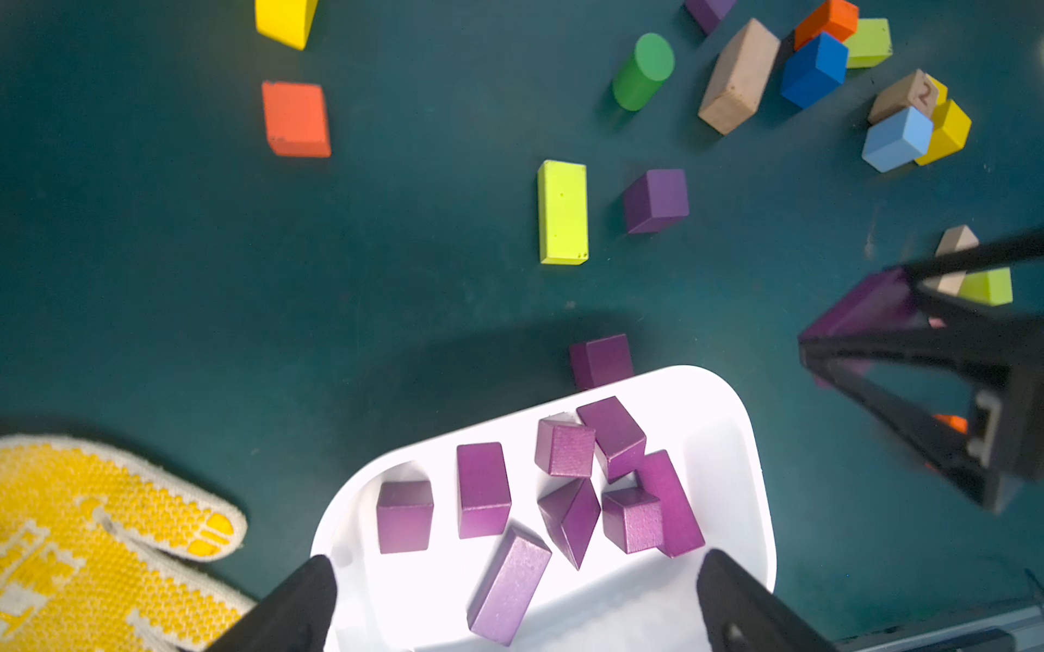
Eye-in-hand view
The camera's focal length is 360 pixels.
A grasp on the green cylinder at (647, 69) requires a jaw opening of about 2.7 centimetres.
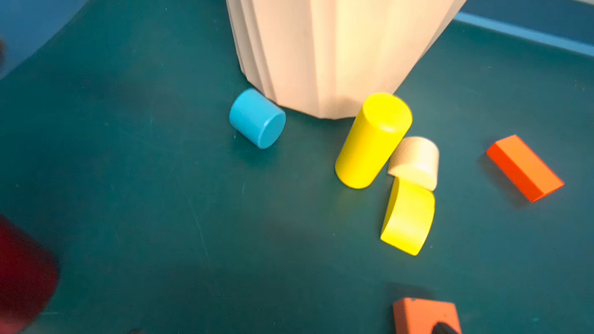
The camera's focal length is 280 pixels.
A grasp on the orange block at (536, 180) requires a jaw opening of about 2.8 centimetres.
